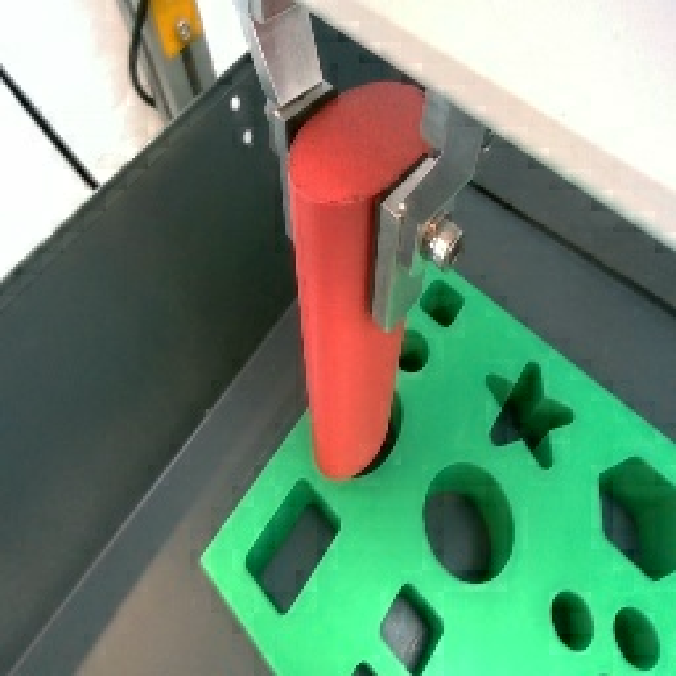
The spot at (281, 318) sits 36 cm from the camera.
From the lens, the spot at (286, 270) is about 36 cm away.
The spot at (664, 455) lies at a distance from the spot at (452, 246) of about 23 cm.
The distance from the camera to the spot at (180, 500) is 31 cm.
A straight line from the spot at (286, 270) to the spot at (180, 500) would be 16 cm long.
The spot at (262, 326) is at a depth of 35 cm.
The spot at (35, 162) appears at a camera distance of 28 cm.
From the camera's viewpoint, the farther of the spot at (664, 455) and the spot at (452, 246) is the spot at (664, 455).
